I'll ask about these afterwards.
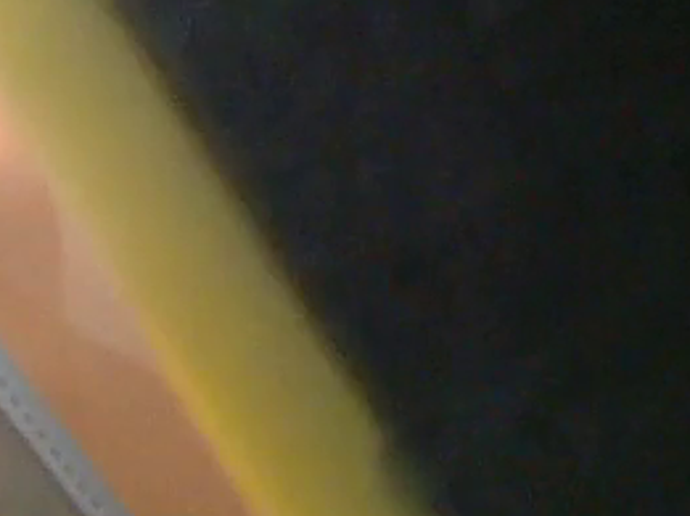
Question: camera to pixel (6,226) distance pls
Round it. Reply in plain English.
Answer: 10 cm from the camera.

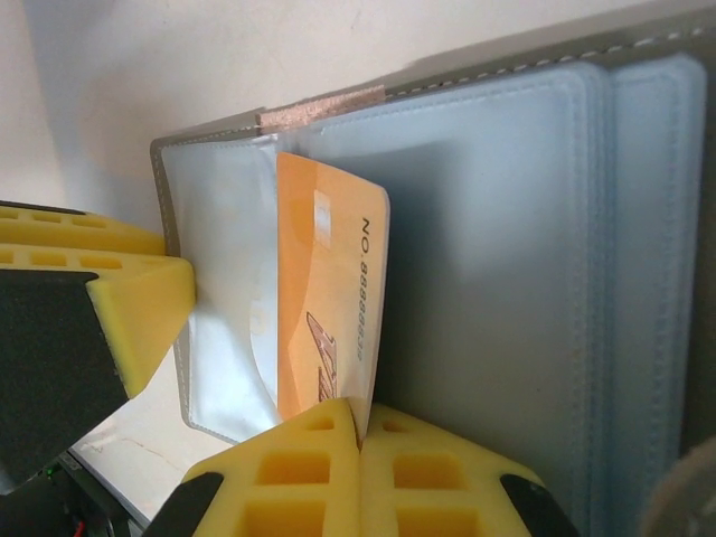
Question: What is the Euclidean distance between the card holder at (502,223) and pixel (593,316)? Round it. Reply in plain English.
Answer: Estimated: 2 cm.

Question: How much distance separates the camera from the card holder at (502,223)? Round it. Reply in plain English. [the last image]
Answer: I'd estimate 8 cm.

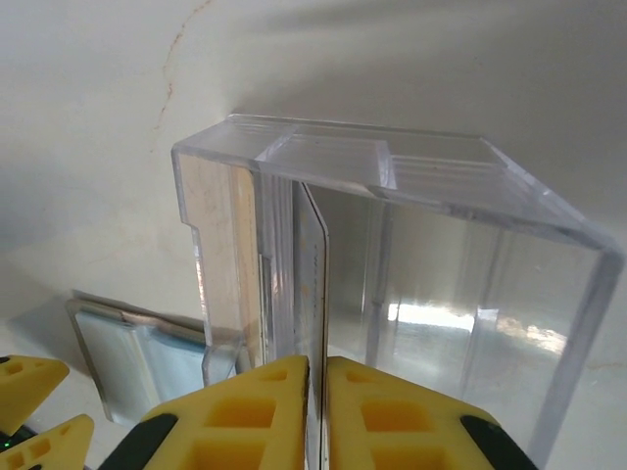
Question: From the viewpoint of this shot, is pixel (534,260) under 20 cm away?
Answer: Yes

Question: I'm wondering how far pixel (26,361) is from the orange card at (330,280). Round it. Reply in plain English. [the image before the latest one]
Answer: Around 8 cm.

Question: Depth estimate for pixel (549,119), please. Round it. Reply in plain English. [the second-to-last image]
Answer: Depth: 7 cm.

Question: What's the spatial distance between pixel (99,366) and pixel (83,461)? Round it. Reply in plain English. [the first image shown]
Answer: Looks like 1 cm.

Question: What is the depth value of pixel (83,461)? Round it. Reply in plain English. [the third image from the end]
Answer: It's about 11 cm away.

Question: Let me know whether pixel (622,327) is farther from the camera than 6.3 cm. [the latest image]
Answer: Yes

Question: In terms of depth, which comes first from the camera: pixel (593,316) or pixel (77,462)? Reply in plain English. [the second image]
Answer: It looks like pixel (593,316) is nearer.

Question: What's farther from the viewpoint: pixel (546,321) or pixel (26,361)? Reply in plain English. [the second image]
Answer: Pixel (26,361) is the farther one.

